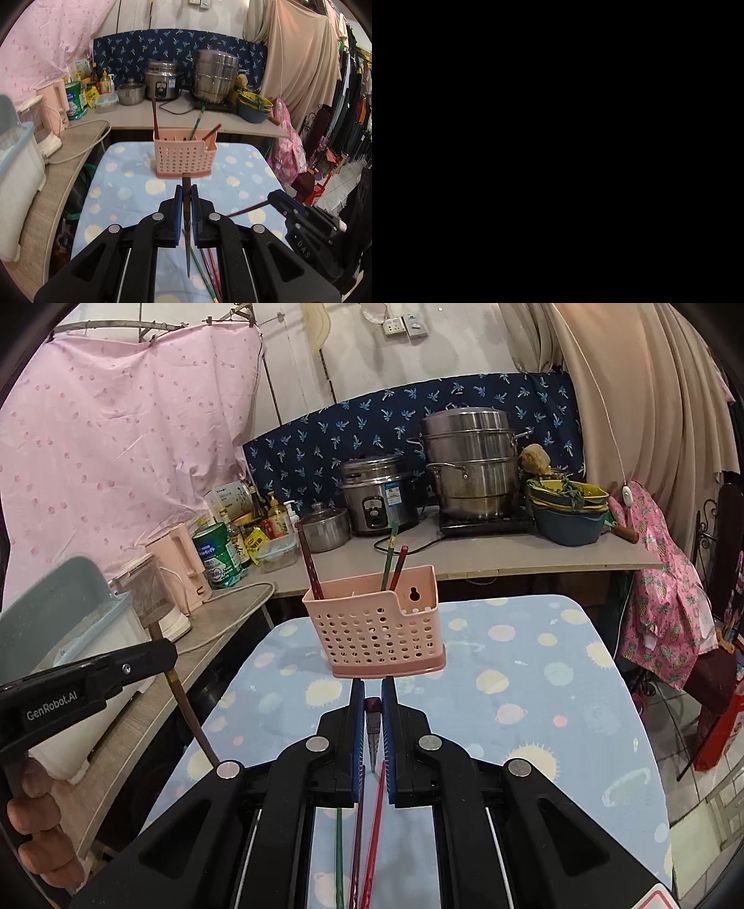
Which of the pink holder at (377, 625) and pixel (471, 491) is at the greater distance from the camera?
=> pixel (471, 491)
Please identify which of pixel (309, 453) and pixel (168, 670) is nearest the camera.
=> pixel (168, 670)
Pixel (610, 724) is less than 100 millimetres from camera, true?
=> no
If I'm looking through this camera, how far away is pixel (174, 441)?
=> approximately 740 millimetres
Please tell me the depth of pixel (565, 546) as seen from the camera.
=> approximately 623 millimetres
